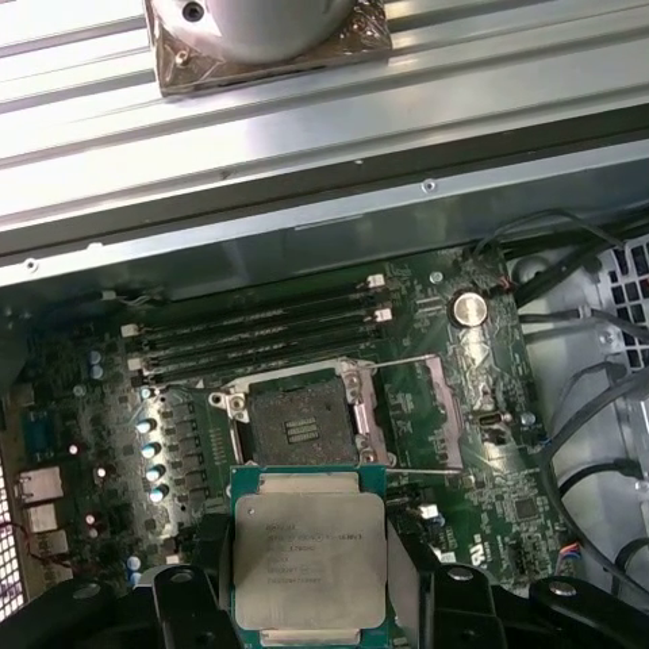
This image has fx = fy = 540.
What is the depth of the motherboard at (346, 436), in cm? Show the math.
Actual span ≈ 30.2 cm
Opposite edges: (18, 477), (538, 413)
Span in pixels = √((538 − 18)² + (477 − 413)²) = 524 px
Depth = focal length × actual span / span in pixels = 540 × 30.2 / 524 = 31.1 cm
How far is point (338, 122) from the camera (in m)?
0.359
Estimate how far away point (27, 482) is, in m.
0.295
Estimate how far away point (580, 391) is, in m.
0.335
